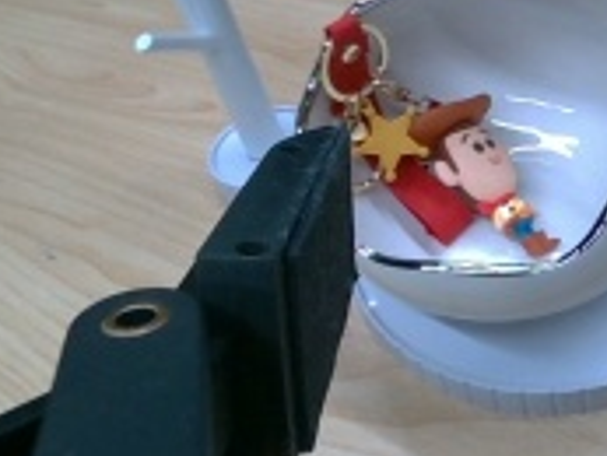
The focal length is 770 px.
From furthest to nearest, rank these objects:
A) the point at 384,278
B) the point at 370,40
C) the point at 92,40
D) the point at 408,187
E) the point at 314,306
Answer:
the point at 92,40
the point at 408,187
the point at 370,40
the point at 384,278
the point at 314,306

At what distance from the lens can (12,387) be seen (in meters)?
0.351

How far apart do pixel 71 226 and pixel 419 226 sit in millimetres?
192

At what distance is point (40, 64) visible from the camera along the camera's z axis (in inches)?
20.81

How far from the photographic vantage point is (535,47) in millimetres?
286

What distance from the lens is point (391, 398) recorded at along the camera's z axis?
286 millimetres

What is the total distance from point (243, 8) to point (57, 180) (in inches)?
6.30

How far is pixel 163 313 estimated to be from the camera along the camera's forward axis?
0.074 metres

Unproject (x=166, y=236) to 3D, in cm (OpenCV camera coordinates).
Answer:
(-6.2, 0.3, 38.2)

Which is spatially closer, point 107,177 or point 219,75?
point 219,75

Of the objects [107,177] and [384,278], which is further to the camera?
[107,177]

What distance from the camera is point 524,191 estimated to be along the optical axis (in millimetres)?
290

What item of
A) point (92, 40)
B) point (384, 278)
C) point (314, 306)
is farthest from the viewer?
point (92, 40)

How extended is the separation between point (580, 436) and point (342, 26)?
0.163m

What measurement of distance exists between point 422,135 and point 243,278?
225mm

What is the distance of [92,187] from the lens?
0.424m

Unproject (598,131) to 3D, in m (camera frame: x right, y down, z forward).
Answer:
(0.113, -0.037, 0.279)

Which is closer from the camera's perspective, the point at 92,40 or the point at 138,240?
the point at 138,240

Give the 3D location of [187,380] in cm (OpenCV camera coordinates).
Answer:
(-0.9, 1.2, 6.5)

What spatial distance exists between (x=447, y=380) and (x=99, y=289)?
175mm

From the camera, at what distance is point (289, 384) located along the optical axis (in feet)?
0.262

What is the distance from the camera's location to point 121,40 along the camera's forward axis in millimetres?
520
